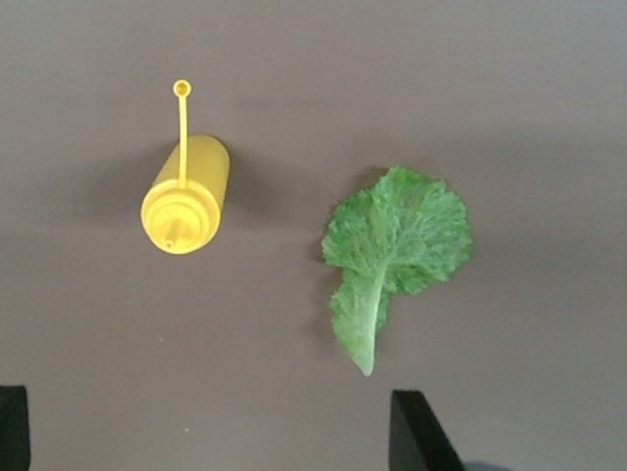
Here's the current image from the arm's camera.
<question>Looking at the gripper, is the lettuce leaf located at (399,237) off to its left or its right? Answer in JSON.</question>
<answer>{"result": "right"}</answer>
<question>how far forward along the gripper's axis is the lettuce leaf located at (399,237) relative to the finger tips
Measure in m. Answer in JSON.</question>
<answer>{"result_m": 0.338}</answer>
